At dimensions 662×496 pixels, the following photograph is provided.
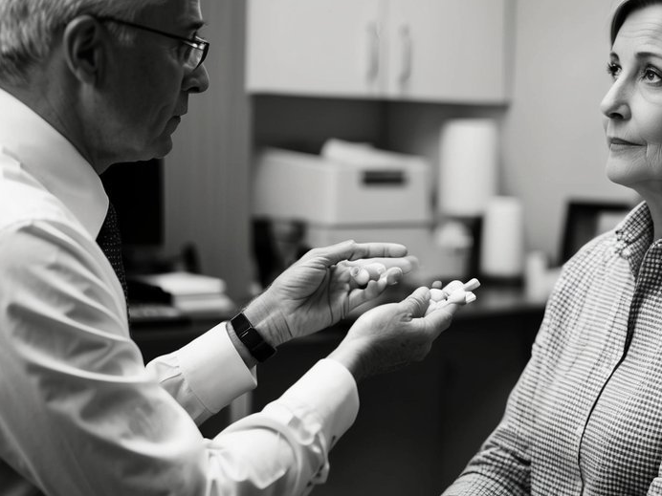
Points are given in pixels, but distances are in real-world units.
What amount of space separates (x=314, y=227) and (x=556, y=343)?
179 centimetres

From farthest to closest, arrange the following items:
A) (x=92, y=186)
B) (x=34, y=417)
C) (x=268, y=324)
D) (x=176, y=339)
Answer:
(x=176, y=339), (x=268, y=324), (x=92, y=186), (x=34, y=417)

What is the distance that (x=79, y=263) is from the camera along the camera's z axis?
1178 millimetres

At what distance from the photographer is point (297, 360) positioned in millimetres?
3148

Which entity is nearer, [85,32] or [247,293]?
[85,32]

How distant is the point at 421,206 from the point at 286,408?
8.17 feet

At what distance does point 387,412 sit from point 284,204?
0.69m

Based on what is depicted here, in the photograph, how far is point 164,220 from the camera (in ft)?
10.6

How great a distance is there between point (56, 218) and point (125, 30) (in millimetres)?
222

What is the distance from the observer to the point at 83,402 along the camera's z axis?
113 centimetres

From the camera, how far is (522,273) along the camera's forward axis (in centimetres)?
394

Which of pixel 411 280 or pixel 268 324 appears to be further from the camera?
pixel 411 280

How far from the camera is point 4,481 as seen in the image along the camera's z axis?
4.03 feet

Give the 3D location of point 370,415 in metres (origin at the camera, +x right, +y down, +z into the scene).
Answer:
(0.12, 0.49, 3.55)

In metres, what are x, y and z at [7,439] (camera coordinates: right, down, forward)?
(-0.29, 0.17, 1.15)

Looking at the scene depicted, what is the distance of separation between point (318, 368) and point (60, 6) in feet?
1.51

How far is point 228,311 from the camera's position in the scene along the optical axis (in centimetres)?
301

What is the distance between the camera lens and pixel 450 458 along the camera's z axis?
3.77m

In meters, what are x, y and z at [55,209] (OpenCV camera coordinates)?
(-0.26, -0.04, 1.20)

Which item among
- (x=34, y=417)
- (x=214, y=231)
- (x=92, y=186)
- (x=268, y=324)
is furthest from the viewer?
(x=214, y=231)

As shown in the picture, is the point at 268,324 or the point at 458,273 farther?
the point at 458,273

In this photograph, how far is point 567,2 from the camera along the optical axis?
3891mm

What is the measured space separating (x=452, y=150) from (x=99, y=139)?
2.66 m
